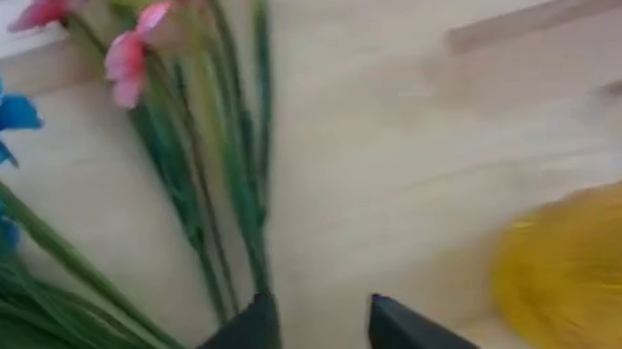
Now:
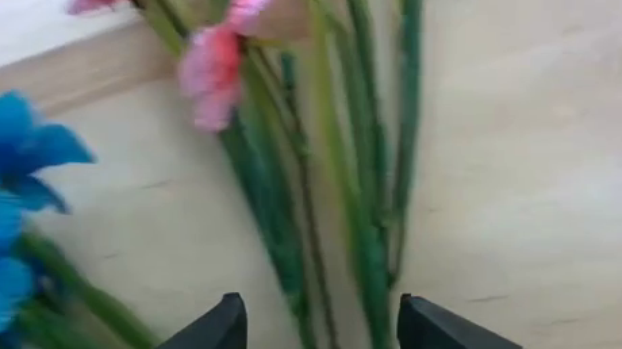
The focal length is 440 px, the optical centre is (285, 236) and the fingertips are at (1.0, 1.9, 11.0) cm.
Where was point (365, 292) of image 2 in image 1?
[244, 227]
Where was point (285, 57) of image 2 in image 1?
[177, 67]
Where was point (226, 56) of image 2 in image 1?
[134, 54]
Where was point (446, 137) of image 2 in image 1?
[292, 120]
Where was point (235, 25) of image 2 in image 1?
[139, 34]
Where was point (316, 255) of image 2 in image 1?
[207, 205]
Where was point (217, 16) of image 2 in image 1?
[125, 30]
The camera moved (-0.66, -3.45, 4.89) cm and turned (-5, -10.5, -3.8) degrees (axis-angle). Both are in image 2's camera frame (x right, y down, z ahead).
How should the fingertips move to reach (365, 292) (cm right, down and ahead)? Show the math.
Same point in image 1: (244, 227)
Lens distortion: small
With the camera's turn undone = (244, 227) rotated by (5, 10.5, 3.8) degrees = (327, 188)
Parallax in y = 188 - 292 = -104 px
Pixels from centre = 188 - 236 = -48 px
Depth = (focal length * move down - pixels from centre * move ahead) / parallax = (440 * (-3.45) - (-48) * 4.89) / (-104) = (-1518 - (-234.72)) / (-104) = -1283.28 / (-104) = 12.3 cm
Right of the camera = (x - centre x) * depth / focal length = (365 - 285) * 12.3 / 440 = 2.2 cm
Down from the camera = (y - centre y) * depth / focal length = (292 - 236) * 12.3 / 440 = 1.6 cm
Offset = (right, down, depth) - fingertips = (2.2, 1.6, 12.3) - (1.0, 1.9, 11.0) = (1.2, -0.3, 1.3) cm
Would closing now pinch that exact spot? maybe
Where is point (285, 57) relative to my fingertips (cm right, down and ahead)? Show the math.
Same point in image 1: (177, 67)
Lens distortion: small
With the camera's turn undone = (177, 67) rotated by (5, 10.5, 3.8) degrees = (270, 22)
Parallax in y = 22 - 57 = -35 px
Pixels from centre = 22 - 236 = -214 px
Depth = (focal length * move down - pixels from centre * move ahead) / parallax = (440 * (-3.45) - (-214) * 4.89) / (-35) = (-1518 - (-1046.46)) / (-35) = -471.54 / (-35) = 13.5 cm
Right of the camera = (x - centre x) * depth / focal length = (285 - 285) * 13.5 / 440 = 0.0 cm
Down from the camera = (y - centre y) * depth / focal length = (57 - 236) * 13.5 / 440 = -5.5 cm
Offset = (right, down, depth) - fingertips = (0.0, -5.5, 13.5) - (1.0, 1.9, 11.0) = (-1.0, -7.4, 2.5) cm
Would closing now pinch that exact spot? no
